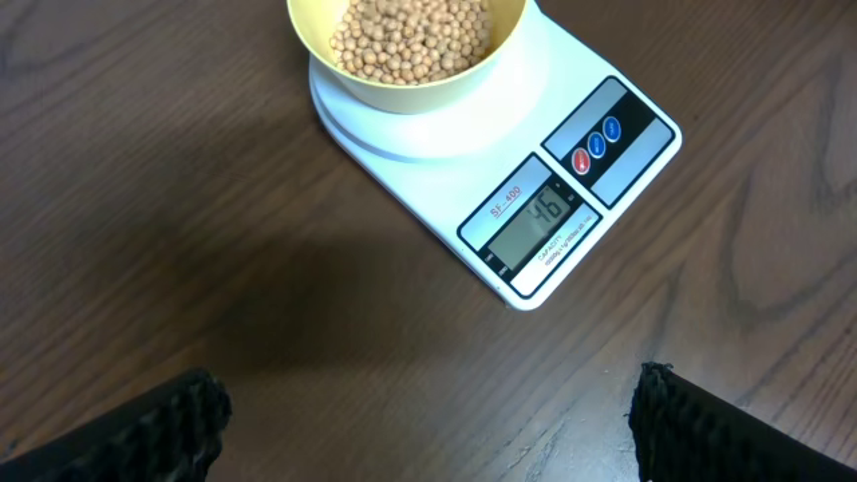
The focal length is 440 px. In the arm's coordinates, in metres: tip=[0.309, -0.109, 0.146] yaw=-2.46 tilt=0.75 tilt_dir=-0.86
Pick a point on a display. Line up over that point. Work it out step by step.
Display: at (542, 214)
Going straight down, the gripper lands at: (438, 383)
Error right in the picture ≈ 0.059 m
Error up in the picture ≈ 0.091 m
Picture right, in the arm's axes = (cos(yaw), sin(yaw)) = (cos(-2.46), sin(-2.46)) = (-0.777, -0.630)
Picture up, in the arm's axes = (-sin(yaw), cos(yaw)) = (0.630, -0.777)
Move = error right × picture right + error up × picture up = 0.059 × (-0.777, -0.630) + 0.091 × (0.630, -0.777) = (0.011, -0.108) m
Goal = tip + move = (0.309, -0.109) + (0.011, -0.108) = (0.320, -0.217) m
Distance to move = √(0.011² + (-0.108)²) = 0.109 m
Already lined up (within 0.02 m)? 0.109 ≥ 0.02, so no
